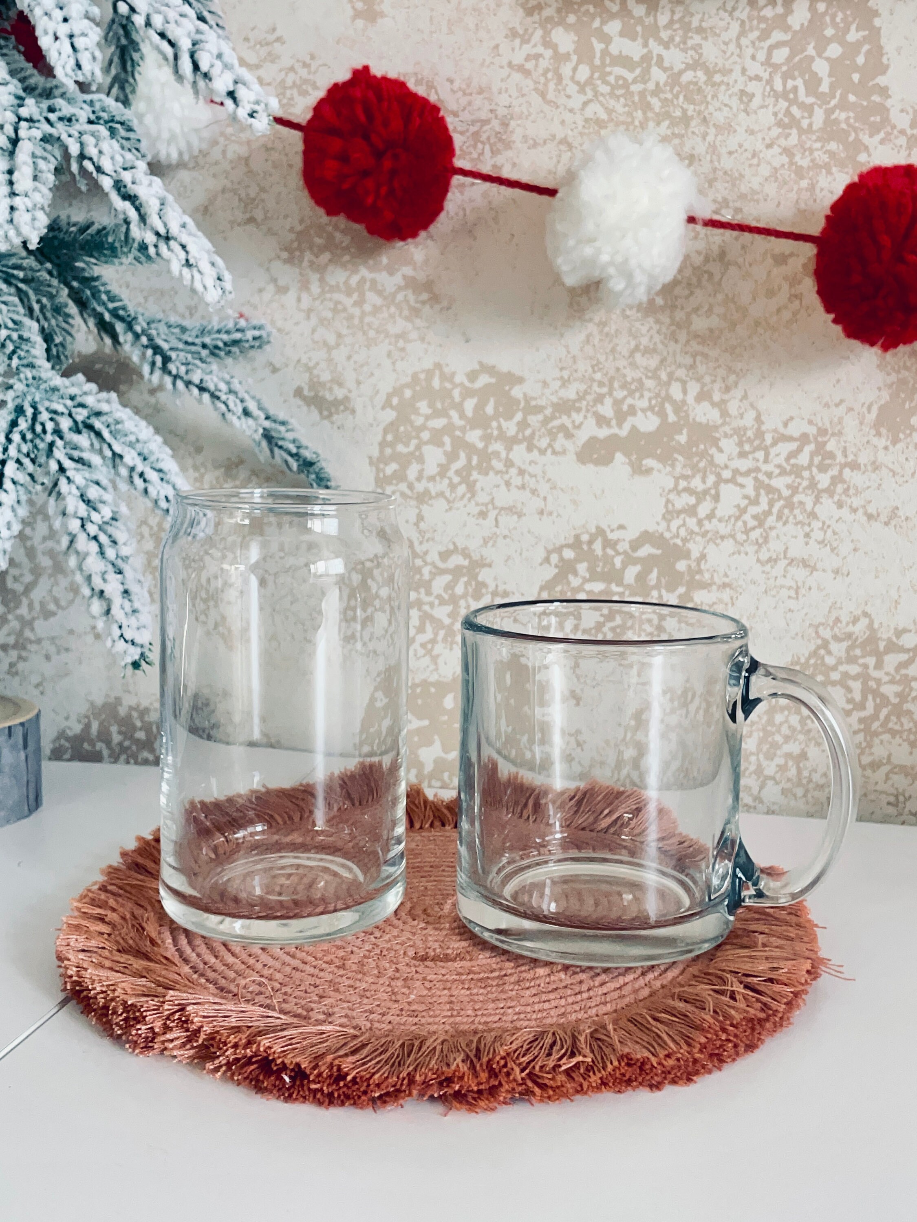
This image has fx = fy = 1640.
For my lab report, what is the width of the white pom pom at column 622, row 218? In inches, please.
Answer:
2.4 in
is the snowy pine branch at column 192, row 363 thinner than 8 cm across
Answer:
yes
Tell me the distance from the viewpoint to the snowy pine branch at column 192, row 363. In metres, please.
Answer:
0.618 m
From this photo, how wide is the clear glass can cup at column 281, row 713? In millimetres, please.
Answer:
78 mm
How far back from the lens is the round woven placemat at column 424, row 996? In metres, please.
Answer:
0.463 m
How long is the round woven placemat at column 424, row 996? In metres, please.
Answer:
0.203 m
